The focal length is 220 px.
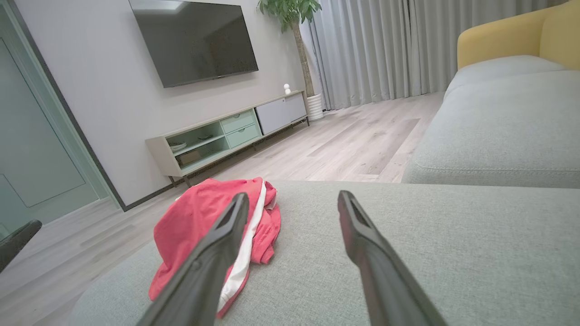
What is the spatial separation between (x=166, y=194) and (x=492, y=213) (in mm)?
2209

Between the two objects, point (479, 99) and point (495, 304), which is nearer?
point (495, 304)

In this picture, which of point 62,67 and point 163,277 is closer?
point 163,277

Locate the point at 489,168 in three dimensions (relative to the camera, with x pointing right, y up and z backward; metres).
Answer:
(0.409, 0.026, -0.447)

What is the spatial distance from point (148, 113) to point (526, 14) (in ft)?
10.916

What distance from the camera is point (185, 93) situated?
2.180 meters

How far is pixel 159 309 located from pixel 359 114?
3.222 m

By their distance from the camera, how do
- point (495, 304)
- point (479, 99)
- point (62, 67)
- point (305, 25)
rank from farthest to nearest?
1. point (305, 25)
2. point (62, 67)
3. point (479, 99)
4. point (495, 304)

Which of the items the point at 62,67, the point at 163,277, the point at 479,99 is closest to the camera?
the point at 163,277

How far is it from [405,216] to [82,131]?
2195mm

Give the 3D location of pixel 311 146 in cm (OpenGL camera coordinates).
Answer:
(20.9, 32.9, -215.2)

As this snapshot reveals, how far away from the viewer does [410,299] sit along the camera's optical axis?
0.061m

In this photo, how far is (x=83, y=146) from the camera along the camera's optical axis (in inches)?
64.06

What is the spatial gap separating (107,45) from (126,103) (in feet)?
1.489

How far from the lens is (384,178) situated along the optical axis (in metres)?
1.205

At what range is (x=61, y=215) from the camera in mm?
2197

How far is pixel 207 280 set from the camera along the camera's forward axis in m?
0.067

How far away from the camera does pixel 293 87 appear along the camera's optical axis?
3352 mm

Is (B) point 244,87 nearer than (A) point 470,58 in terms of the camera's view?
No

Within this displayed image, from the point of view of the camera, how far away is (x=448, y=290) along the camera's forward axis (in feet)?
0.644

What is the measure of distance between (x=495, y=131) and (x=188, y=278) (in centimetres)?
70.7

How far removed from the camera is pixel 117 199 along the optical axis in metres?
1.829

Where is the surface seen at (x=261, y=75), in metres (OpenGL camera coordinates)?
(-0.371, 1.373, -2.890)
